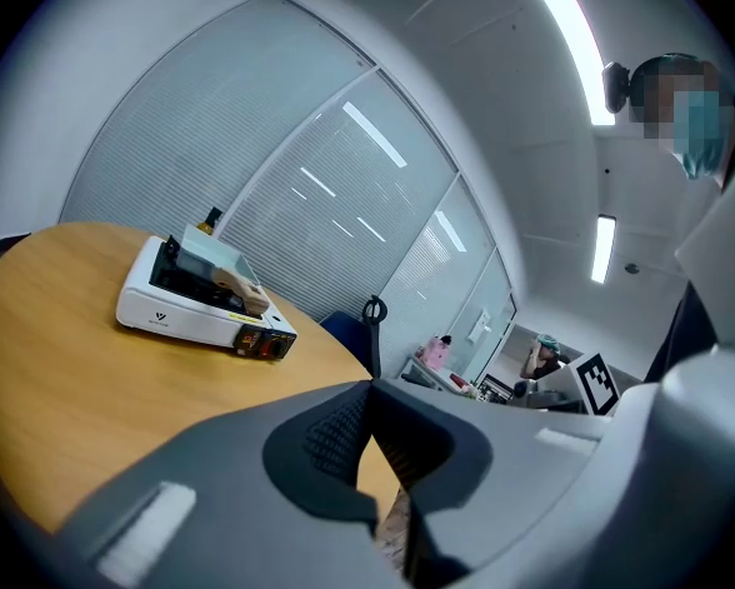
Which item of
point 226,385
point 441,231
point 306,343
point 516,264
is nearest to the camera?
point 226,385

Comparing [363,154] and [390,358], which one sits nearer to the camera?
[363,154]

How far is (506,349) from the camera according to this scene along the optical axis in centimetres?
295.3

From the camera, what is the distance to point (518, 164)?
1.60m

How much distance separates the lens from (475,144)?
54.10 inches

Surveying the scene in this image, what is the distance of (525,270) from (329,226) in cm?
320.5

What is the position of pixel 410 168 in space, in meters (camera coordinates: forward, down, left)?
(1.189, -0.916, -0.307)

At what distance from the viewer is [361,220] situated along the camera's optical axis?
115.5 centimetres

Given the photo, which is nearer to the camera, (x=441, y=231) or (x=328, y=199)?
(x=328, y=199)

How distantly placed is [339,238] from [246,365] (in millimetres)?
950

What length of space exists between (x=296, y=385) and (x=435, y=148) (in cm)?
175.6

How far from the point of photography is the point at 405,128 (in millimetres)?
1078

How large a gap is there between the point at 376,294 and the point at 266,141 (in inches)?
46.38

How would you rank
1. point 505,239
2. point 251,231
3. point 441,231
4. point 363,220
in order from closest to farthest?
point 251,231
point 363,220
point 441,231
point 505,239

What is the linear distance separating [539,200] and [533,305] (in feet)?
6.47

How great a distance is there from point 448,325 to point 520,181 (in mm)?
2062

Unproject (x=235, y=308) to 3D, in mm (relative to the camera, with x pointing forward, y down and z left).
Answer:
(310, 26, 243)

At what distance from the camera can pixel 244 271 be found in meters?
0.40

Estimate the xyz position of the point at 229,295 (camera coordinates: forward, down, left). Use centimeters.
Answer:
(32.1, 0.3, 26.8)

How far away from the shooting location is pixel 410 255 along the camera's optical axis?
4.609 ft

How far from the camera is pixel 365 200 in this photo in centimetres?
112.6

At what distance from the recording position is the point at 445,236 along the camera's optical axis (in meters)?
1.52

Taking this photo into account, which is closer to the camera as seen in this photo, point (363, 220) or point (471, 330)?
point (363, 220)
